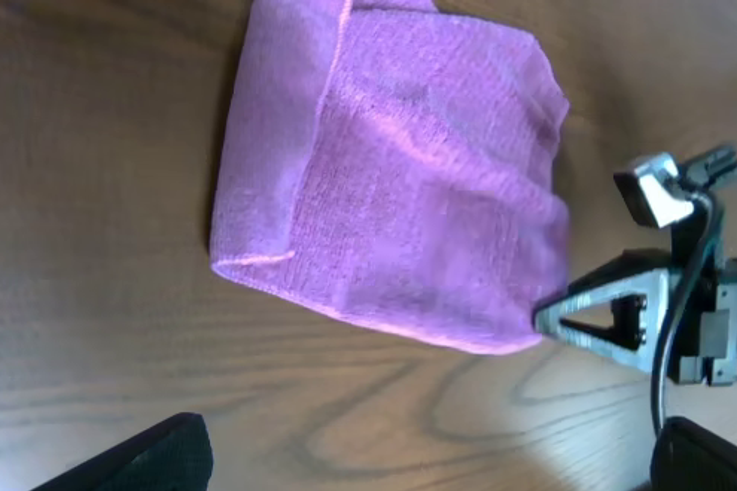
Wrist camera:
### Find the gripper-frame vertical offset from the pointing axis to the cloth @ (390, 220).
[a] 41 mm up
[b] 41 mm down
b

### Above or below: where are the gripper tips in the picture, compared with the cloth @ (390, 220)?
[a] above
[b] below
b

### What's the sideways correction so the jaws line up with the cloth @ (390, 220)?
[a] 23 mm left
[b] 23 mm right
a

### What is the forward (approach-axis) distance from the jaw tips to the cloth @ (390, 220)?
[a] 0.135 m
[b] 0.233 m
b

